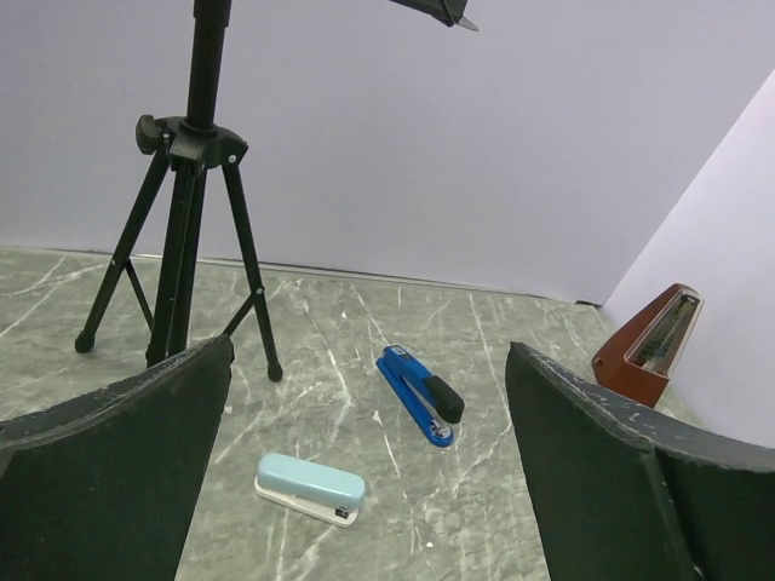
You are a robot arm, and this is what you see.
The side-to-side move that centers the gripper on the pale blue stapler near (x=327, y=493) is 5 cm left.
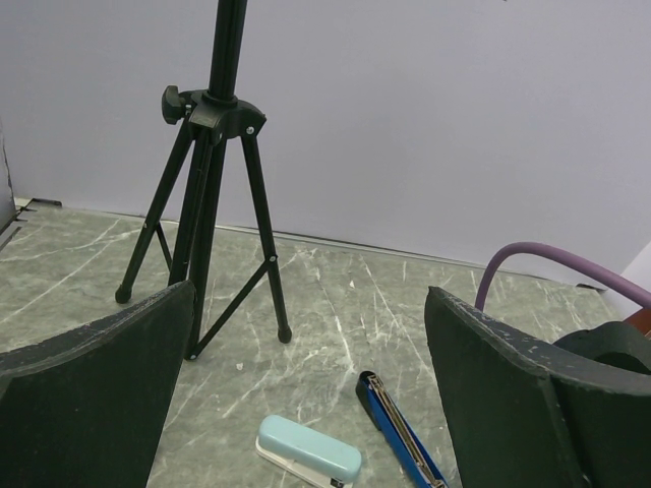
The side-to-side move that centers the gripper on the black tripod is 7 cm left.
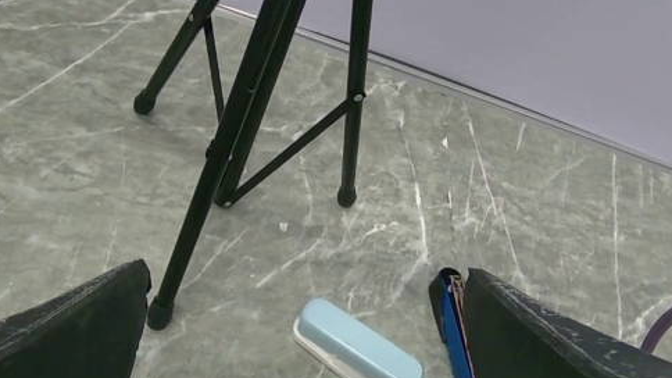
The side-to-side move that centers the gripper on the stapler near (x=381, y=371) is 5 cm right.
